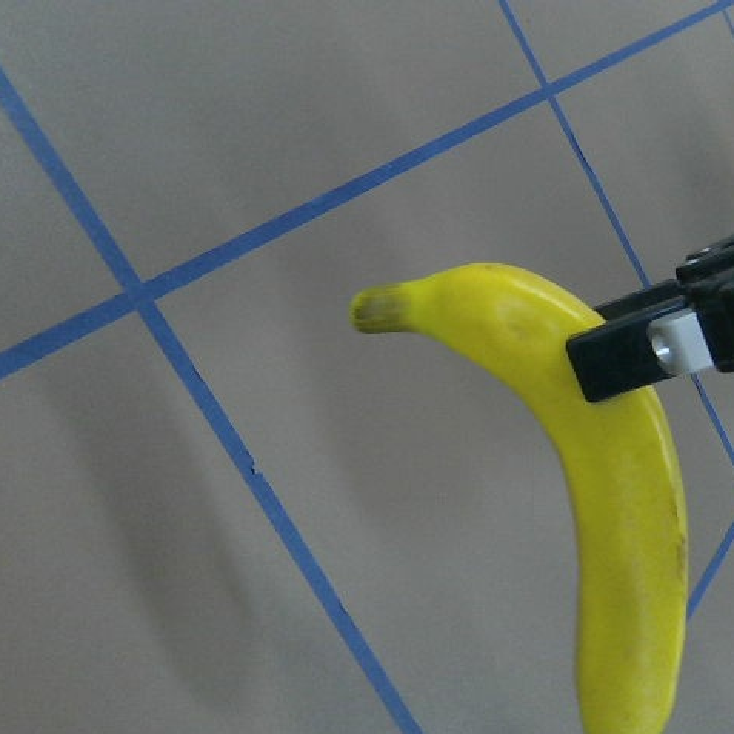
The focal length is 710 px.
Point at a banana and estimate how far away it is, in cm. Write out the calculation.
Location: (507, 319)
Endpoints: (453, 269), (679, 668)
Span in the image = √((679 - 453)² + (668 - 269)²) = 459 px
Actual span ≈ 15.9 cm
Depth = focal length × actual span / span in the image = 710 × 15.9 / 459 = 24.6 cm
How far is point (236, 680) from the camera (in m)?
0.335
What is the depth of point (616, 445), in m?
0.232
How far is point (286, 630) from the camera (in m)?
0.355
